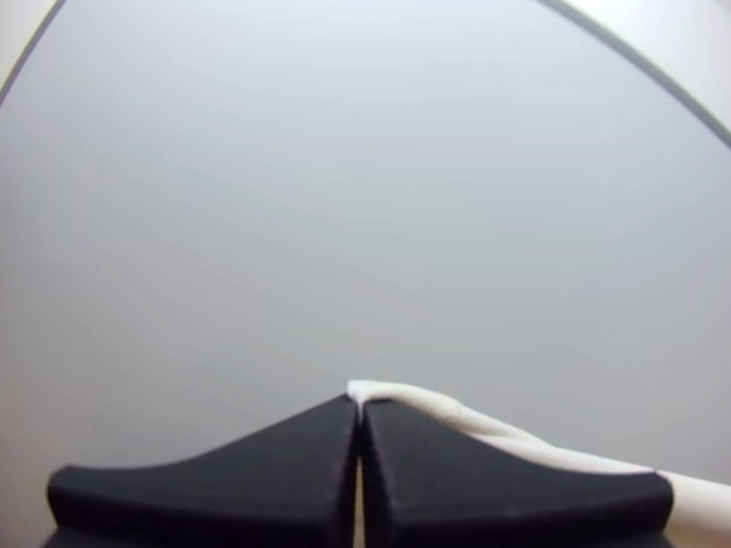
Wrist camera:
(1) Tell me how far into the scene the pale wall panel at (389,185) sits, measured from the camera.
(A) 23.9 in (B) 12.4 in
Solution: A
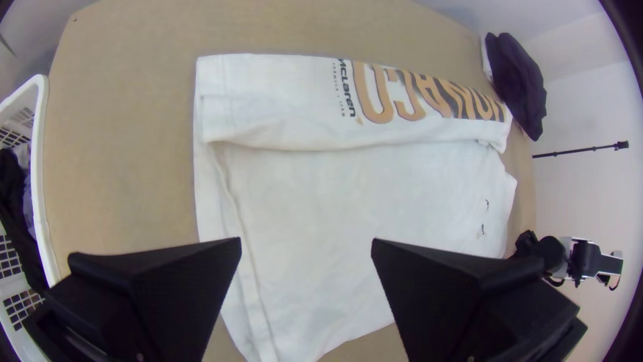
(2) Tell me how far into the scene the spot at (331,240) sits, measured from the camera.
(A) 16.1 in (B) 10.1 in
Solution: B
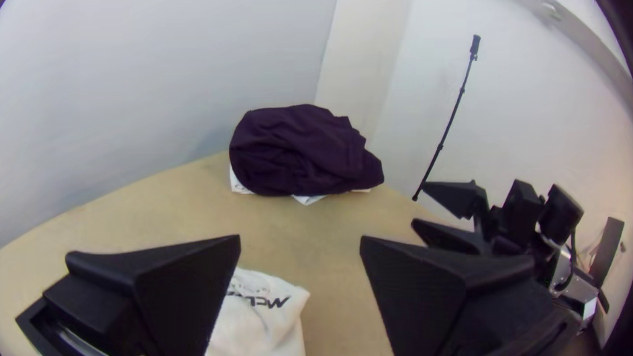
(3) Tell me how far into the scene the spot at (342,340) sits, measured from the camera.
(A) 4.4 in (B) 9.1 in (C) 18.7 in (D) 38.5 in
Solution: B
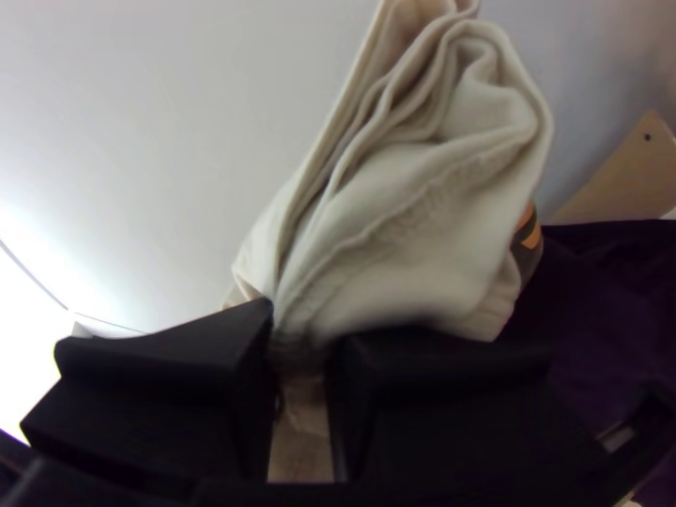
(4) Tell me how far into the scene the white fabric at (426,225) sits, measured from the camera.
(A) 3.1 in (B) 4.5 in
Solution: A
